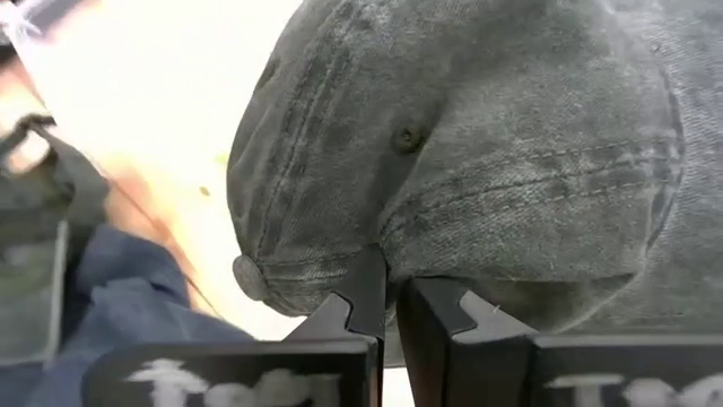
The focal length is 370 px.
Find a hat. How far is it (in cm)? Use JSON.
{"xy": [460, 133], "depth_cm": 8.5}
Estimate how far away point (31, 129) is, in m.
0.379
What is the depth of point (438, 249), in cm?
8.0
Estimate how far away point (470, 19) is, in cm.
8.7
